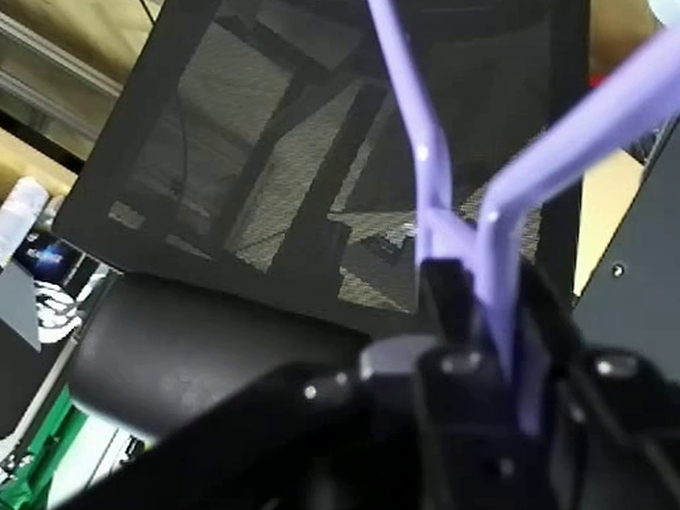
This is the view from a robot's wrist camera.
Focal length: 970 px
1. Less than 150 centimetres from the camera: is that where the chair at column 307, row 107 is?
yep
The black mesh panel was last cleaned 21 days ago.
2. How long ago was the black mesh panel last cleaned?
21 days ago
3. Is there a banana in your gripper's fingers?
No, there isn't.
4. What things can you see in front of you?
I can see a black mesh panel, a rounded black cushion, purple gripper fingers, a dark panel on the right, and some clutter with white cables on the left.
5. For this image, determine the depth of the point at column 195, row 351. Use a full sentence.
The range from the camera to the point at column 195, row 351 is 83.2 centimetres.
6. Please tell me the depth of the point at column 305, row 82 as seen from the camera. Use a full sentence.
The estimated depth of the point at column 305, row 82 from the camera is 96.5 centimetres.
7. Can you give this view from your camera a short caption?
A robot's gripper reaches over a dark mesh-backed seat in a cluttered workspace.
